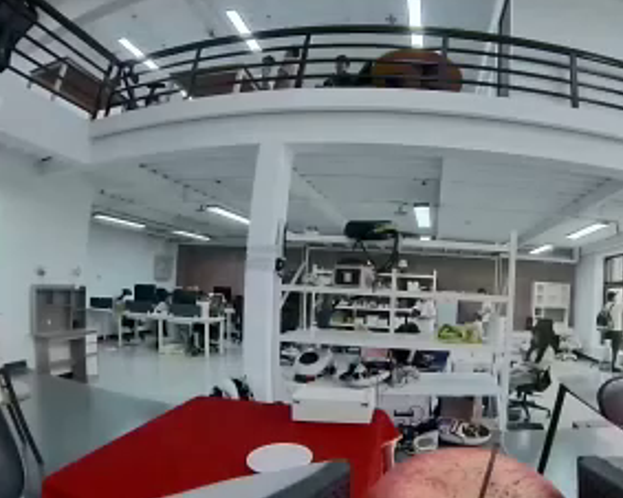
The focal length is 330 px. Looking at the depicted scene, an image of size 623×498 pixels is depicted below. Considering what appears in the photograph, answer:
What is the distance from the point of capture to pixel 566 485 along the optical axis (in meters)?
1.267

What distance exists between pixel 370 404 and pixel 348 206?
16.571ft

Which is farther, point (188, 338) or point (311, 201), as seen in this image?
point (188, 338)

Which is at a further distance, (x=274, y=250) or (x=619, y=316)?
(x=619, y=316)

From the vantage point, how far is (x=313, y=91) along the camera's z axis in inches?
113.06

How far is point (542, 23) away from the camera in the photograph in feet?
9.133

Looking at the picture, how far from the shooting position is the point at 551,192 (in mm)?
3523

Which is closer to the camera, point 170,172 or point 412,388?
point 412,388

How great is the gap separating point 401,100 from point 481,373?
8.649ft

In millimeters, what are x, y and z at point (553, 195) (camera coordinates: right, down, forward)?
(3030, -833, 3546)

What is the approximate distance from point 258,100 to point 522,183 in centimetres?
302.3

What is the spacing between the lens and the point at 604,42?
249.9cm

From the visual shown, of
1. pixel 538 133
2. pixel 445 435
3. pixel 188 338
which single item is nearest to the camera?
pixel 445 435

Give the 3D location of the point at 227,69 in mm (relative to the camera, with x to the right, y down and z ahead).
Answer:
(-994, -1898, 3701)

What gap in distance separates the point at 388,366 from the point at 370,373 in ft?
0.663

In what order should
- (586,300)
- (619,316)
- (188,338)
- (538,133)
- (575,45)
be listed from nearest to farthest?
1. (538,133)
2. (575,45)
3. (619,316)
4. (586,300)
5. (188,338)

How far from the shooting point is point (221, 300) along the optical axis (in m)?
7.229

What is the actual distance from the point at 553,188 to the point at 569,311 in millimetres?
3280

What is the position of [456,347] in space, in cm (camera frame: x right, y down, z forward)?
(109.4, 77.0, 235.6)

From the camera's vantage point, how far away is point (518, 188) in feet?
11.863

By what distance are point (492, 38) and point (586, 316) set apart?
5111mm

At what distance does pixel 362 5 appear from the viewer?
5176 millimetres

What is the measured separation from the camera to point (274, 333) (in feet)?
9.642
